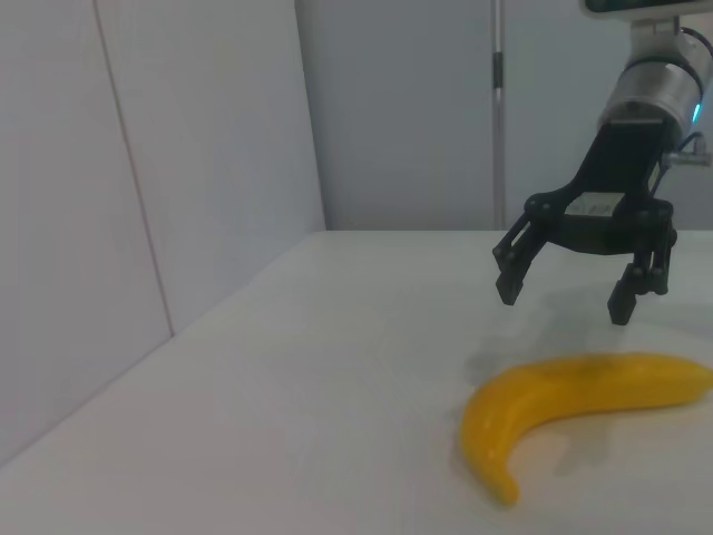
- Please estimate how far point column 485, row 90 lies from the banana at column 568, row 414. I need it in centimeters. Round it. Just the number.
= 48
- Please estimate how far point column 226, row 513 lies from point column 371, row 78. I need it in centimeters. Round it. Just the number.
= 60
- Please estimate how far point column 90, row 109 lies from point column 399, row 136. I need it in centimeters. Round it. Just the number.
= 43
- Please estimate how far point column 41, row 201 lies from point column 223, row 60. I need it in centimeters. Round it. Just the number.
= 28
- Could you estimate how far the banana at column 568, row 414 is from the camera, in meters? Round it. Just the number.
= 0.44
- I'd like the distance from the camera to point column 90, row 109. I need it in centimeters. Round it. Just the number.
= 53
